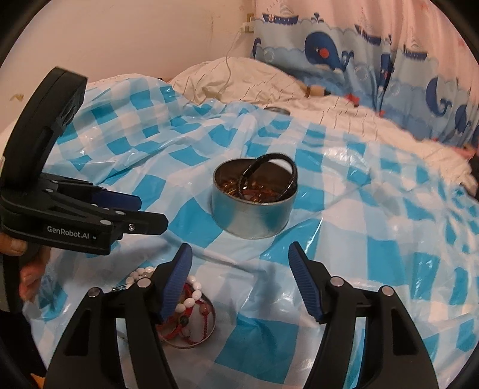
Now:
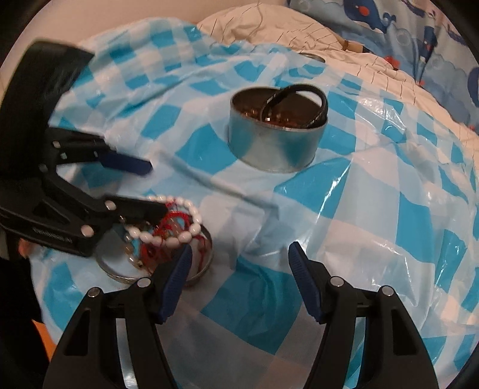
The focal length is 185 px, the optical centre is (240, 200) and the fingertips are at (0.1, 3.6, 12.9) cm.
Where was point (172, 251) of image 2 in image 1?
[181, 316]
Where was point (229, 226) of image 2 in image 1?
[225, 290]
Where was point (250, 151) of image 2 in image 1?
[233, 223]
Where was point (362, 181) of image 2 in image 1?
[332, 235]
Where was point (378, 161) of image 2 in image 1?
[345, 213]
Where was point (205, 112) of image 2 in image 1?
[188, 186]
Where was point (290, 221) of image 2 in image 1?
[275, 280]
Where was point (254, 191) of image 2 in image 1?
[242, 259]
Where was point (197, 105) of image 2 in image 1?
[179, 176]
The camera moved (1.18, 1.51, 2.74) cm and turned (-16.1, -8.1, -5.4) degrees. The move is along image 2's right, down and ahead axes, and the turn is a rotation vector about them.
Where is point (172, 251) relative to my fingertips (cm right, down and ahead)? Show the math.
Same point in image 1: (181, 316)
Lens distortion: too large to triangulate
Depth ≈ 12.0 cm
Right of the camera ≈ -4.7 cm
Down from the camera ≈ 3.5 cm
Offset = (right, down, depth) − fingertips = (-4.7, 3.5, 12.0) − (0.1, 3.6, 12.9) = (-4.8, -0.1, -0.9) cm
Between the fingers? maybe
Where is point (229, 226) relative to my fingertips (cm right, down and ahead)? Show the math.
Same point in image 1: (225, 290)
Lens distortion: too large to triangulate
Depth ≈ 14.1 cm
Right of the camera = (x − centre x) × depth ÷ focal length = (229 − 240) × 14.1 ÷ 185 = -0.8 cm
Down from the camera = (y − centre y) × depth ÷ focal length = (226 − 200) × 14.1 ÷ 185 = 2.0 cm
Offset = (right, down, depth) − fingertips = (-0.8, 2.0, 14.1) − (0.1, 3.6, 12.9) = (-0.9, -1.6, 1.2) cm
Between the fingers? no
